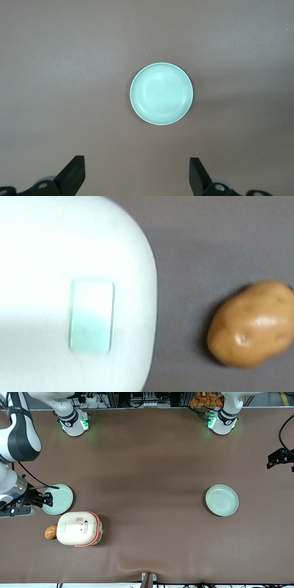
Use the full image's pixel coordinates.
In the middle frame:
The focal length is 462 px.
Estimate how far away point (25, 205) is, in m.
0.280
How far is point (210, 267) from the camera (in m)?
0.458
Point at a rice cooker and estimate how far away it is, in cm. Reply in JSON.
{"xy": [11, 310], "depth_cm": 27.9}
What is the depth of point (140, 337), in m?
0.288
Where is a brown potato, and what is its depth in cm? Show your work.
Position in the image: (252, 323)
Endpoints: (234, 293), (272, 357)
Apparent span = sqrt((272 - 234)^2 + (357 - 293)^2) = 74 px
True span ≈ 6.7 cm
Distance from the camera = focal length * true span / apparent span = 462 * 6.7 / 74 = 41.8 cm
